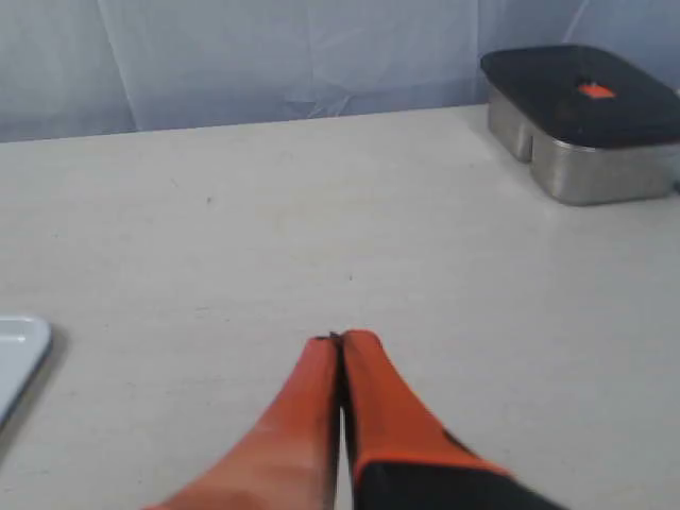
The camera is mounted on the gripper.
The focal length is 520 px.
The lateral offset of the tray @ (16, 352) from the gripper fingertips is 221 millimetres to the left.
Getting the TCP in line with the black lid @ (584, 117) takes 222 millimetres to the right and 6 millimetres up.
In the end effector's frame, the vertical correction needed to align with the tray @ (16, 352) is 130 millimetres down.
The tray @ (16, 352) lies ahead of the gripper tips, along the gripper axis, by 214 millimetres.
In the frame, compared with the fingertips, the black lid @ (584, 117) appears higher.
